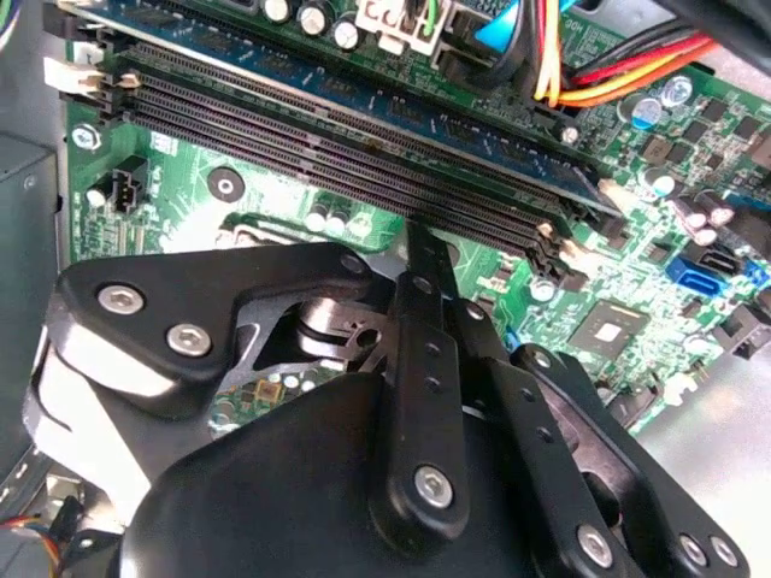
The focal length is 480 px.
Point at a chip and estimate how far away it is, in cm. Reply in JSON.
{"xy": [608, 328], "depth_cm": 17.9}
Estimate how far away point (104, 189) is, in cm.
14.6
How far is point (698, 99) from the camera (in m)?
0.133
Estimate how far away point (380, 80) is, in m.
0.132
